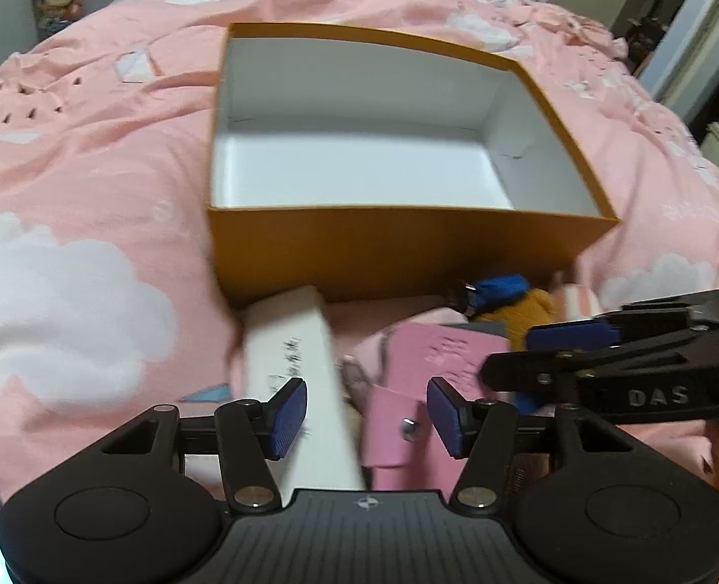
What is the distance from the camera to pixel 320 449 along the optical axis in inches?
6.85

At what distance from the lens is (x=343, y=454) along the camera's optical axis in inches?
6.82

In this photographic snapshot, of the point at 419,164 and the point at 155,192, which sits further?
the point at 419,164

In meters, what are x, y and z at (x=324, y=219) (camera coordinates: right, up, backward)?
(-0.018, 0.037, -0.192)

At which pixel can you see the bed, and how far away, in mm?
(76,201), 170 mm

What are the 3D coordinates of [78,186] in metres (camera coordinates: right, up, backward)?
(-0.174, 0.066, -0.181)

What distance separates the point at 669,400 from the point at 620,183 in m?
0.306

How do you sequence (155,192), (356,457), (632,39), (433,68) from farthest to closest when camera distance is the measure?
(632,39)
(433,68)
(155,192)
(356,457)

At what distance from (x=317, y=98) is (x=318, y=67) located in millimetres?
40

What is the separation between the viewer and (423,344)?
180 millimetres

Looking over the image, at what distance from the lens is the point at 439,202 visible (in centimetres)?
36.3

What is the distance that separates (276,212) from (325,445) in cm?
11.7

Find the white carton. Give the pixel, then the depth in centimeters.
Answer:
(323, 413), 18.9 centimeters

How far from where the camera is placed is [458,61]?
1.075 ft

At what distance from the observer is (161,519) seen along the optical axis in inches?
1.91

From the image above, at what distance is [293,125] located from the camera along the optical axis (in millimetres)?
363

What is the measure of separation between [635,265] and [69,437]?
408 millimetres

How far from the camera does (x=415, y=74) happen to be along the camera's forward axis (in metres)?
0.339

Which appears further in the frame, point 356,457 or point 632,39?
point 632,39
